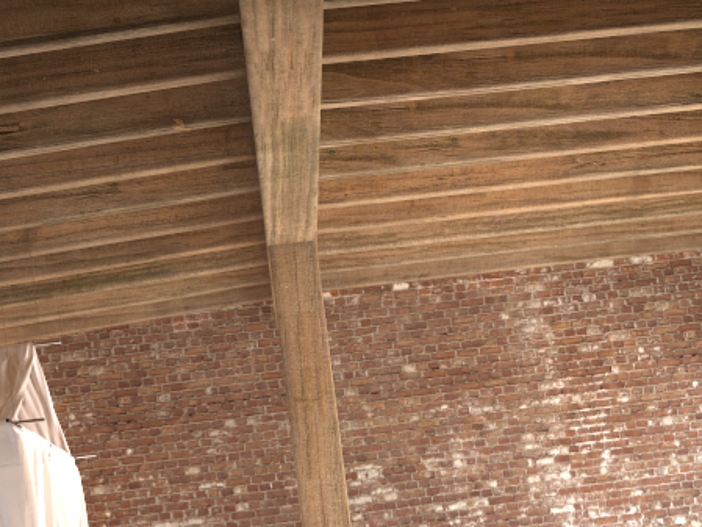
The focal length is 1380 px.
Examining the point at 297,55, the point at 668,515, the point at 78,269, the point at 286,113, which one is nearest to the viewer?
the point at 297,55

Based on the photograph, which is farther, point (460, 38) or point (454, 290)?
point (454, 290)

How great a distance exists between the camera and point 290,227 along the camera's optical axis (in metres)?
8.11

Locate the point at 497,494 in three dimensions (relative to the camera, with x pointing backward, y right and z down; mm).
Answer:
(-10732, 1162, 1808)

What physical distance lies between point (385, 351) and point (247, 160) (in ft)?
10.5

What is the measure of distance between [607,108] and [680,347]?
389 cm

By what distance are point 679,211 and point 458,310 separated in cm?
197

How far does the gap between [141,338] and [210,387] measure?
2.15ft

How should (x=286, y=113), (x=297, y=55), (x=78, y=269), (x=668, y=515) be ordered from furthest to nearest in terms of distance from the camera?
(x=668, y=515), (x=78, y=269), (x=286, y=113), (x=297, y=55)

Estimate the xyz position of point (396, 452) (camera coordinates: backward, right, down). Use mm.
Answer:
(-10785, 356, 1476)

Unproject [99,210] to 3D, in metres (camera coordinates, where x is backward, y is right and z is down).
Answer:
(-8.08, -1.43, -0.29)

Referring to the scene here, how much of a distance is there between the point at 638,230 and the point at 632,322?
0.87m

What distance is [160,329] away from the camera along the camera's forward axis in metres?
11.0

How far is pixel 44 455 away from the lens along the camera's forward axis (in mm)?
7877

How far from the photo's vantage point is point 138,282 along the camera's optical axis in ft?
32.1

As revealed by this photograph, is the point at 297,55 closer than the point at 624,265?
Yes

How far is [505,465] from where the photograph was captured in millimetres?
10785

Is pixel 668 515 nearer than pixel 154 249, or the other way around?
pixel 154 249

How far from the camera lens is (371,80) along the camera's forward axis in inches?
278

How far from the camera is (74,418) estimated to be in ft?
35.3

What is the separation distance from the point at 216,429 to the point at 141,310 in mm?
1092

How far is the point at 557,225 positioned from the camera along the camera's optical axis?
9983 mm

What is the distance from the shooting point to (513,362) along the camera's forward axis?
36.1 feet
